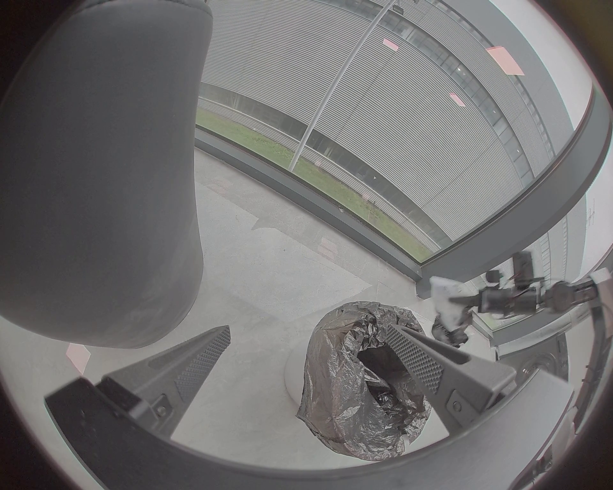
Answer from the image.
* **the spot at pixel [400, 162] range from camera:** 47.7 cm.
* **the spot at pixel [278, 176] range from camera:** 59.2 cm.
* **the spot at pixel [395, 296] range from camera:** 60.3 cm.
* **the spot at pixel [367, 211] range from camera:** 64.4 cm.
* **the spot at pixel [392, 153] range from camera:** 46.6 cm.
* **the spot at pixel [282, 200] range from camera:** 59.6 cm.
